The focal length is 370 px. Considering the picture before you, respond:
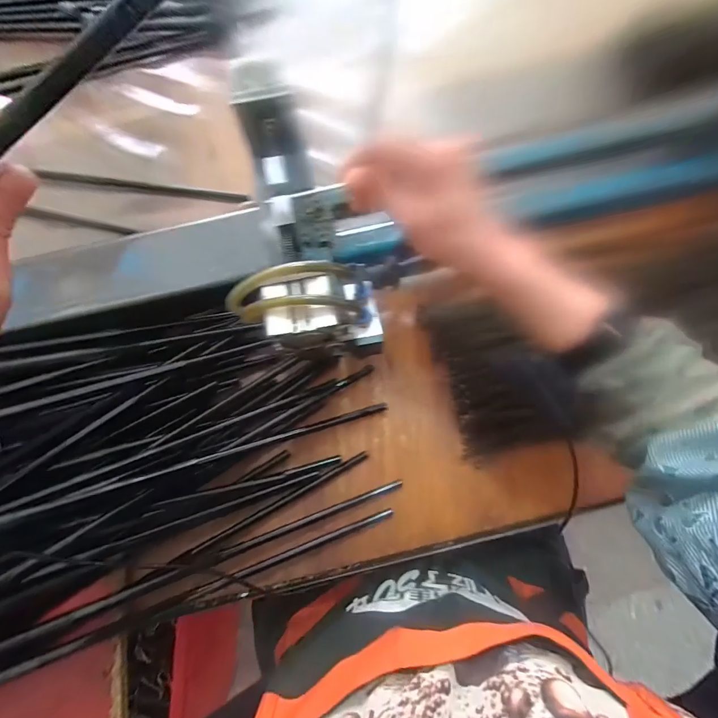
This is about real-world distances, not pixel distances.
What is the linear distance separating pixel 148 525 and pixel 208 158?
471 mm

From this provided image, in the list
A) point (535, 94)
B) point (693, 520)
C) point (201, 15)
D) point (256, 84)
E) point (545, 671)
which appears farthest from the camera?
point (535, 94)

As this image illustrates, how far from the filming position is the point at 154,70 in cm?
52.2

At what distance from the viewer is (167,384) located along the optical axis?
1.283 ft

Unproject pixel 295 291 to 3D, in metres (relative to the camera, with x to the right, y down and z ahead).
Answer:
(-0.048, -0.051, 0.277)

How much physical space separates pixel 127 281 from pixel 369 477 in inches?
12.70

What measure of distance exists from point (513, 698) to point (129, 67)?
2.494 feet

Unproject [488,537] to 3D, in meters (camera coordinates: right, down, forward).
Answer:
(0.134, 0.185, 0.381)

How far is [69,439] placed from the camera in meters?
0.363

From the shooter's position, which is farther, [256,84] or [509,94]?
[509,94]

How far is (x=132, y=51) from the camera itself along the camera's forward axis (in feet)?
1.660

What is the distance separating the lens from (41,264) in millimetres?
374

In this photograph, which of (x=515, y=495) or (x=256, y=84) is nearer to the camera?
(x=256, y=84)

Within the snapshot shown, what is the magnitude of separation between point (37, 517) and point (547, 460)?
0.486 metres

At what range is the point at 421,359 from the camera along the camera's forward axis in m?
0.420

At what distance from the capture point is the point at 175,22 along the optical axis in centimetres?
52.2

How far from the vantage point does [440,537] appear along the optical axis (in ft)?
1.238

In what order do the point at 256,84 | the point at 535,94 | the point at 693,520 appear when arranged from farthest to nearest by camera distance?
the point at 535,94
the point at 256,84
the point at 693,520

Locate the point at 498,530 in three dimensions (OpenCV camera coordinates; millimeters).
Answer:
(144, 178, 381)

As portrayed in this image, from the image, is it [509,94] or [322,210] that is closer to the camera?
[322,210]

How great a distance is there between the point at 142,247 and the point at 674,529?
1.593 feet

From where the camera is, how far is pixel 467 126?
73.8 cm
